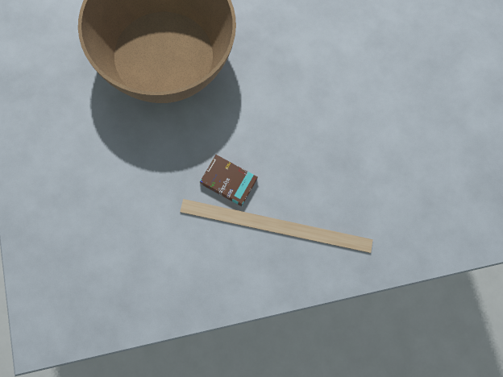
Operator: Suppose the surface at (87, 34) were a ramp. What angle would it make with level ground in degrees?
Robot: 79
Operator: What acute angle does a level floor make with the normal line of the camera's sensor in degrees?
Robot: 75
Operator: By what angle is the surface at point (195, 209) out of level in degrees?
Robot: 0
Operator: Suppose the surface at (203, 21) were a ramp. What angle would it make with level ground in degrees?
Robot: 65
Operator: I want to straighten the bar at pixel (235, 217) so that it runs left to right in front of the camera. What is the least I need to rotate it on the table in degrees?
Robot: 12
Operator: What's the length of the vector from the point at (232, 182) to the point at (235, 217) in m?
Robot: 0.04
